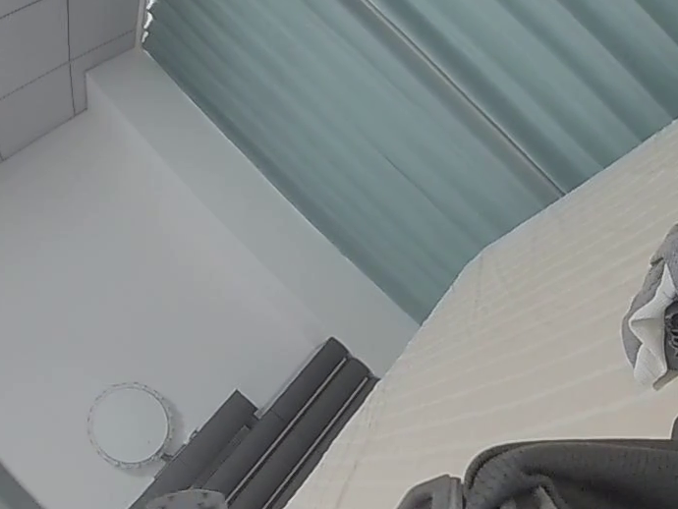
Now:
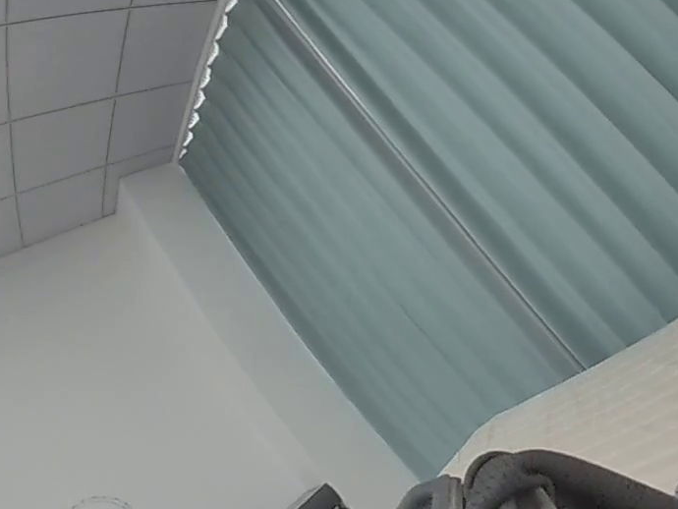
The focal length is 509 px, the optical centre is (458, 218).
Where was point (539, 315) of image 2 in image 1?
[519, 147]
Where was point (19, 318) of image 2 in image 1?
[11, 231]
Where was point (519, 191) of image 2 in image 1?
[489, 23]
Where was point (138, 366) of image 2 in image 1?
[135, 253]
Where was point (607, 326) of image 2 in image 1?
[584, 150]
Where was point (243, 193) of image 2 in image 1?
[212, 65]
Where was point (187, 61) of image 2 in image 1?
out of view
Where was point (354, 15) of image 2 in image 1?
out of view
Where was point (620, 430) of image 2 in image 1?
[601, 236]
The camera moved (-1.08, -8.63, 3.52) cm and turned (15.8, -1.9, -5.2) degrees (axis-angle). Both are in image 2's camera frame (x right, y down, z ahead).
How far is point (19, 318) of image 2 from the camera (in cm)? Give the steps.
Match in image 1: (11, 231)
Lens distortion: too large to triangulate
Depth ≈ 256.1 cm
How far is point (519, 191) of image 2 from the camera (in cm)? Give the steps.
Match in image 1: (489, 23)
Lens distortion: too large to triangulate
Depth ≈ 198.7 cm
